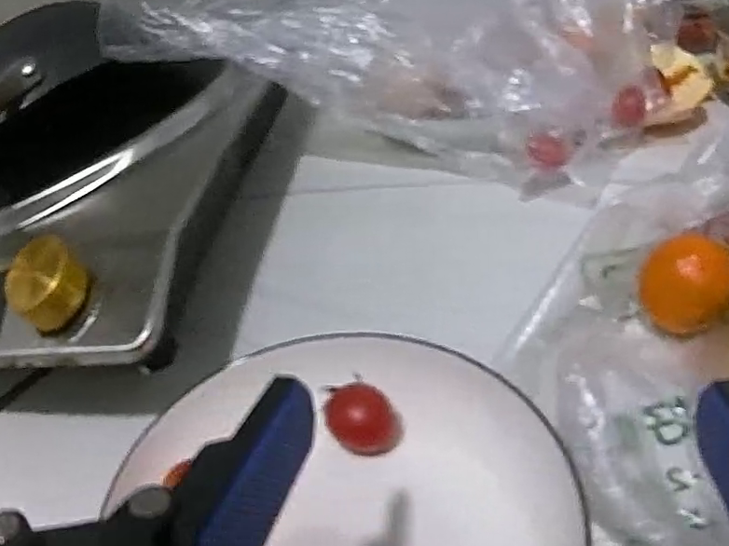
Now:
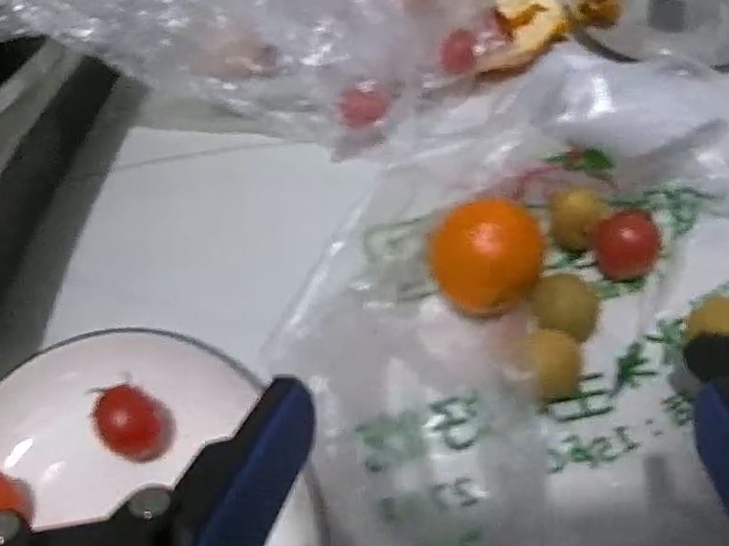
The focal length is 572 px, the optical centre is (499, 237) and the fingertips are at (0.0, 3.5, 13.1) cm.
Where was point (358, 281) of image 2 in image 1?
[586, 300]
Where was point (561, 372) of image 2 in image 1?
out of view
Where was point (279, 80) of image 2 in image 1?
[467, 122]
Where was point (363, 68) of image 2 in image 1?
[552, 117]
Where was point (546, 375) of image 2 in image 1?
out of view
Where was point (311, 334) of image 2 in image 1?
[543, 345]
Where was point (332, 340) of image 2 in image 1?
[559, 350]
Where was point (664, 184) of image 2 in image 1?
out of view
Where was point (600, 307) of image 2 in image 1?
out of view
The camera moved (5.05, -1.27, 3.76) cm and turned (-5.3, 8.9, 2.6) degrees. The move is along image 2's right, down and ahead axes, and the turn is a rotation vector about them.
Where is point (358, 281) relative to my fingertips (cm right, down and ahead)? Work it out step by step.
In image 1: (586, 300)
Lens distortion: small
With the camera's turn undone = (586, 300) rotated by (5.3, -8.9, -2.6) degrees = (498, 244)
Shift in x = 498 - 358 = 140 px
Pixels from centre = 498 - 499 = -1 px
Depth = (focal length * move right - pixels from centre * move ahead) / shift = (572 * 5.05 - (-1) * 3.76) / 140 = (2888.6 - (-3.76)) / 140 = 2892.36 / 140 = 20.7 cm
Right of the camera = (x - centre x) * depth / focal length = (358 - 499) * 20.7 / 572 = -5.1 cm
Down from the camera = (y - centre y) * depth / focal length = (281 - 237) * 20.7 / 572 = 1.6 cm
Offset = (right, down, depth) - fingertips = (-5.1, 1.6, 20.7) - (0.0, 3.5, 13.1) = (-5.1, -1.9, 7.6) cm
Would the fingertips close on that exact spot? no
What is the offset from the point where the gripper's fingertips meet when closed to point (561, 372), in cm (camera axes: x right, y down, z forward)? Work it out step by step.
In image 1: out of view, so can't triangulate
Depth by eye ≈ 18.6 cm
Right of the camera = (x - centre x) * depth / focal length = (561 - 499) * 18.6 / 572 = 2.0 cm
Down from the camera = (y - centre y) * depth / focal length = (372 - 237) * 18.6 / 572 = 4.4 cm
Offset = (right, down, depth) - fingertips = (2.0, 4.4, 18.6) - (0.0, 3.5, 13.1) = (2.0, 0.9, 5.5) cm
Would the fingertips close on that exact spot? no
